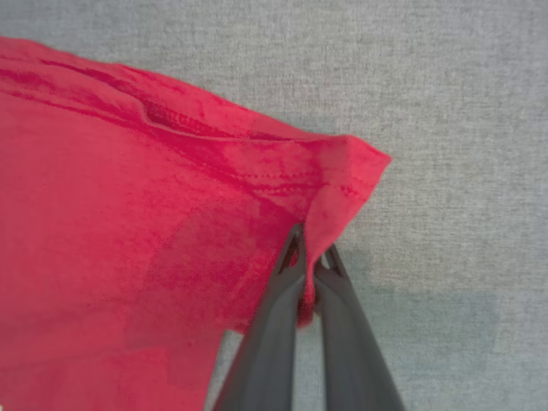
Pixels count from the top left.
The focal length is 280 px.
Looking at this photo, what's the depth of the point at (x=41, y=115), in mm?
112 millimetres
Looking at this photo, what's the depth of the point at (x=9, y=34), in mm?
112 millimetres
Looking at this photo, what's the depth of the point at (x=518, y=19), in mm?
100 millimetres
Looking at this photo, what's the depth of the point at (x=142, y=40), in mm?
109 millimetres
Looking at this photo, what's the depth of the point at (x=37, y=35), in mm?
111 millimetres
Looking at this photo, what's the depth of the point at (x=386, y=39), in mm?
103 millimetres
